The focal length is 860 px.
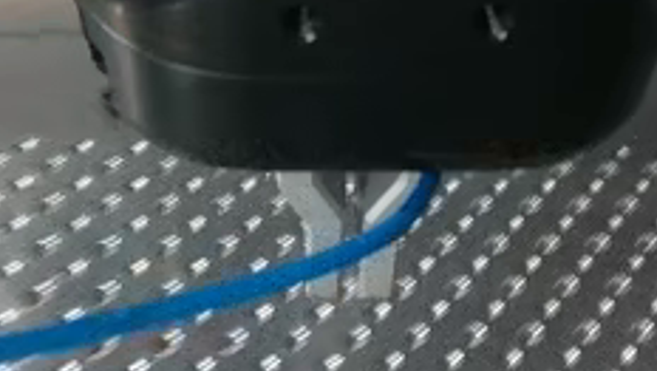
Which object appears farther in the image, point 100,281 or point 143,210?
point 143,210

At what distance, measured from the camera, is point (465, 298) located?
0.295 m

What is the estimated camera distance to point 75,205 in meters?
0.297

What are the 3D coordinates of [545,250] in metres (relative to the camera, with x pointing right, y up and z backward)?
(0.080, -0.024, -0.323)

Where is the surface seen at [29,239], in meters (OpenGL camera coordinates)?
(-0.100, -0.018, -0.283)

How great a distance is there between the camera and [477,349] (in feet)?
0.918

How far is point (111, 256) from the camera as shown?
0.284 m

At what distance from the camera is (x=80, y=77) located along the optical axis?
1.142 feet

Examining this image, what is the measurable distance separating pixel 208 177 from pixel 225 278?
50mm

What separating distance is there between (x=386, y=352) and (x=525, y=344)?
0.048 m

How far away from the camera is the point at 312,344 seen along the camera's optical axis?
27.0 cm

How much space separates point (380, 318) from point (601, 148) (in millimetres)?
140

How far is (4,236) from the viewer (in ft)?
0.926

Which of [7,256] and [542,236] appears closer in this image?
[7,256]

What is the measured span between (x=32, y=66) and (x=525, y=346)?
0.221 meters

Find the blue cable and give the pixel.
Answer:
[100,327]

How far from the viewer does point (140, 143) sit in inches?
12.84
